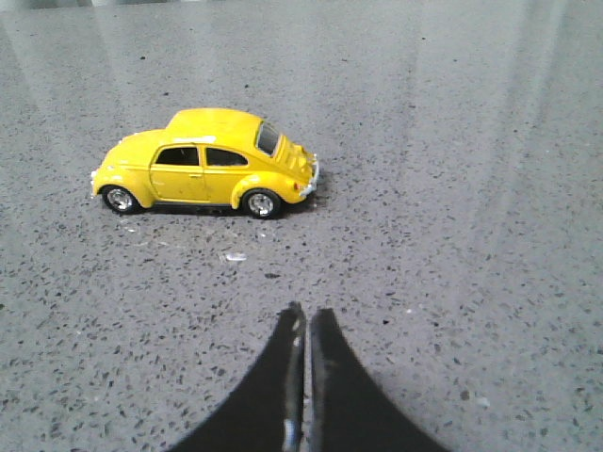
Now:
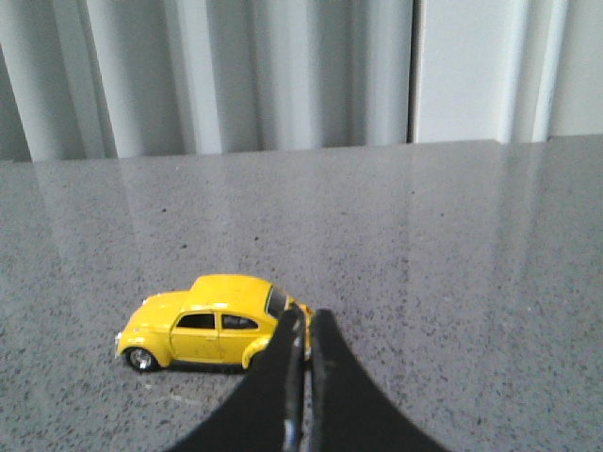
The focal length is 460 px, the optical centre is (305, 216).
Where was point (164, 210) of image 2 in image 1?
[143, 58]
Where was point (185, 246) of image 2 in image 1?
[166, 93]
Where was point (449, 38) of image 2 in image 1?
out of view
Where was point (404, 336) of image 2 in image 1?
[409, 179]
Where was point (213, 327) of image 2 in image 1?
[197, 163]
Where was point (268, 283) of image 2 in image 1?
[259, 119]
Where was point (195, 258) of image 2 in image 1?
[178, 105]
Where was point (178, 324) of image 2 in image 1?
[158, 159]
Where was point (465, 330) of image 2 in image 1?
[476, 173]
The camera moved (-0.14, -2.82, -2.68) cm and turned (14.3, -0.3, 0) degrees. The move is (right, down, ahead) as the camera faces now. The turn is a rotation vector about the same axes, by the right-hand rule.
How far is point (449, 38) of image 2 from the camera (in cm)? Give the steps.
In image 1: out of view, so can't triangulate
Depth by eye ≈ 60.4 cm
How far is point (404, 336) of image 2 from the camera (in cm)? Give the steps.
In image 1: (409, 179)
Lens distortion: small
Corrected for the turn = (409, 179) rotated by (-14.3, 0.3, 0) degrees = (413, 295)
Parallax in y = 295 - 336 = -41 px
Pixels from centre = 295 - 216 = 79 px
Depth = (focal length × move down - pixels from centre × move ahead) / parallax = (460 × (-2.82) - 79 × (-2.68)) / (-41) = (-1297.2 - (-211.72)) / (-41) = -1085.48 / (-41) = 26.5 cm
